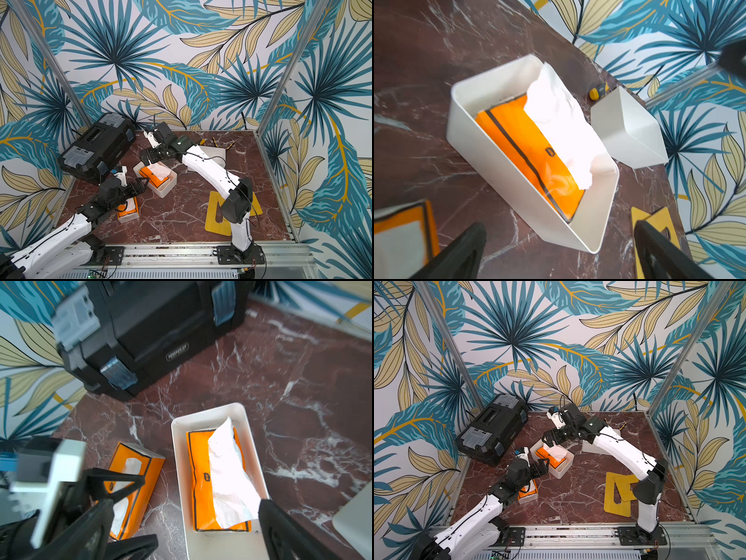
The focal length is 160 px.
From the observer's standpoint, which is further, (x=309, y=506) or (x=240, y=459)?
(x=309, y=506)

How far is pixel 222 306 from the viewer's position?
1.018ft

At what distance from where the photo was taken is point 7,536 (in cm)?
15.4

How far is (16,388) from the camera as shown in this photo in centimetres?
41.3

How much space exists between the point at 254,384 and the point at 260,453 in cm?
14.5

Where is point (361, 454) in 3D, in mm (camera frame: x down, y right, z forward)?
(54, 308, 281)

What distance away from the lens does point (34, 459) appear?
131mm

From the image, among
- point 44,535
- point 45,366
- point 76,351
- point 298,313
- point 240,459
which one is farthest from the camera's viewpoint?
point 45,366

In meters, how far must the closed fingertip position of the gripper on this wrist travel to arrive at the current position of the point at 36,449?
0.135

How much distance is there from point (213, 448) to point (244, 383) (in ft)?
0.606

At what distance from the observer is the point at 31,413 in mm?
475

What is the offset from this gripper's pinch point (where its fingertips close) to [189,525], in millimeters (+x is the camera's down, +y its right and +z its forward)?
(104, 6, 153)

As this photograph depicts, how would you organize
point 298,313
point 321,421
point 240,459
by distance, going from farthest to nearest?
1. point 298,313
2. point 321,421
3. point 240,459

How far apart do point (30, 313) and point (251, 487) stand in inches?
22.23

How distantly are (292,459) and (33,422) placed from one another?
28.42 inches

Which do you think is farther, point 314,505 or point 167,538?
point 167,538

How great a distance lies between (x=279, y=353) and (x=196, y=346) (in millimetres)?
193

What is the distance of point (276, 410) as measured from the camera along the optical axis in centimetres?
33.4

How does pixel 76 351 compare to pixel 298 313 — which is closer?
pixel 76 351

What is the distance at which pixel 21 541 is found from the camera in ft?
0.500

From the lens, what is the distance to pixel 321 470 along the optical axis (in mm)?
290

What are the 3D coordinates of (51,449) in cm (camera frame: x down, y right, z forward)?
(2.4, -12.0, 13.8)

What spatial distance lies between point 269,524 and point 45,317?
0.559m

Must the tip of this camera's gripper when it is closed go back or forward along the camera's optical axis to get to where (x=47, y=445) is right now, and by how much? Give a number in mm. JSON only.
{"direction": "forward", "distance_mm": 46}

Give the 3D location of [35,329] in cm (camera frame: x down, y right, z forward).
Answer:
(-20.6, -36.9, 37.3)

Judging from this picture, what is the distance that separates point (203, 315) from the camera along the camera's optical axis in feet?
1.018

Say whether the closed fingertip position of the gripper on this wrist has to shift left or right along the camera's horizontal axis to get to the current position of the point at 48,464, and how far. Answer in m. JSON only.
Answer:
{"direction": "left", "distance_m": 0.120}
